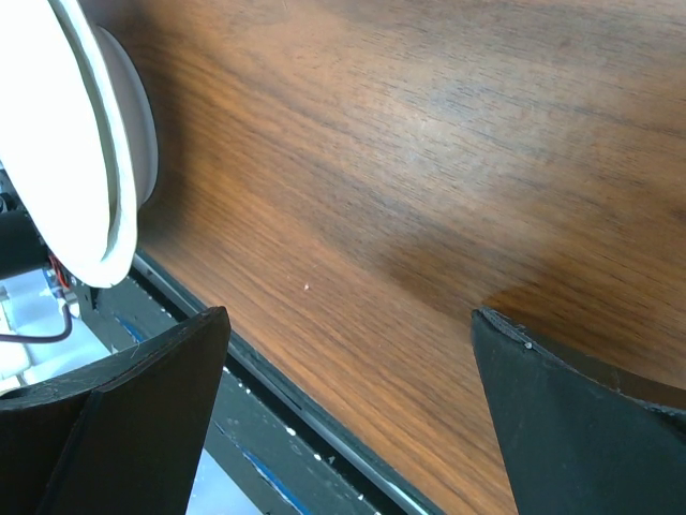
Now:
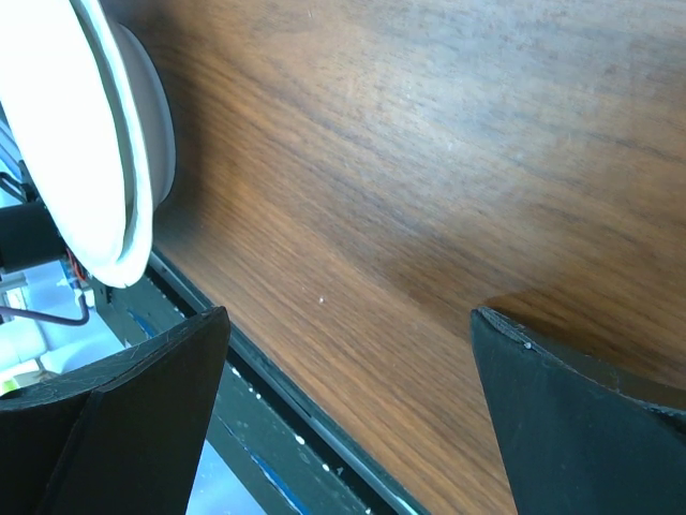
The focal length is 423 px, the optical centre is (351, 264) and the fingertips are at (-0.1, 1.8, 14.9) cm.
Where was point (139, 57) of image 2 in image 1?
[119, 57]
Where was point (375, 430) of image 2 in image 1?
[364, 414]
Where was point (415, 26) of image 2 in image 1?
[385, 11]
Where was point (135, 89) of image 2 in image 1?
[116, 87]
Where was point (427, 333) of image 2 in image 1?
[409, 310]
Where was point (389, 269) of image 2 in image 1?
[370, 250]
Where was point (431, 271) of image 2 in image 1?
[411, 249]
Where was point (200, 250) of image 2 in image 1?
[185, 247]
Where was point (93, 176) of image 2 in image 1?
[76, 177]
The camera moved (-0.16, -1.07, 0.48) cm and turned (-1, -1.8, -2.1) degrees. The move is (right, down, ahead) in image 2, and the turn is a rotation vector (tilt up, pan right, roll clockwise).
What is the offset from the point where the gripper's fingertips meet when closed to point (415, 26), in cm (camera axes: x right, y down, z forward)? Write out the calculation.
Same point in image 1: (385, 11)
Lens distortion: small
With the camera's turn undone = (385, 11) rotated by (1, 1.8, 2.1) degrees = (408, 2)
Shift in y = 2 - 26 = -24 px
Pixels from centre = 2 - 264 = -262 px
Depth = (focal length * move down - pixels from centre * move ahead) / shift = (423 * (-1.07) - (-262) * 0.48) / (-24) = (-452.61 - (-125.76)) / (-24) = -326.85 / (-24) = 13.6 cm
Right of the camera = (x - centre x) * depth / focal length = (415 - 351) * 13.6 / 423 = 2.1 cm
Down from the camera = (y - centre y) * depth / focal length = (26 - 264) * 13.6 / 423 = -7.7 cm
Offset = (right, down, depth) - fingertips = (2.1, -7.7, 13.6) - (-0.1, 1.8, 14.9) = (2.2, -9.5, -1.3) cm
Between the fingers? no
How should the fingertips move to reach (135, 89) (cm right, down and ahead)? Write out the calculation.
Same point in image 1: (116, 87)
Lens distortion: small
With the camera's turn undone = (116, 87) rotated by (1, 1.8, 2.1) degrees = (138, 73)
Shift in y = 73 - 89 = -16 px
Pixels from centre = 73 - 264 = -191 px
Depth = (focal length * move down - pixels from centre * move ahead) / shift = (423 * (-1.07) - (-191) * 0.48) / (-16) = (-452.61 - (-91.68)) / (-16) = -360.93 / (-16) = 22.6 cm
Right of the camera: about -11.7 cm
Down from the camera: about -9.5 cm
Offset = (right, down, depth) - fingertips = (-11.7, -9.5, 22.6) - (-0.1, 1.8, 14.9) = (-11.6, -11.3, 7.7) cm
Between the fingers? no
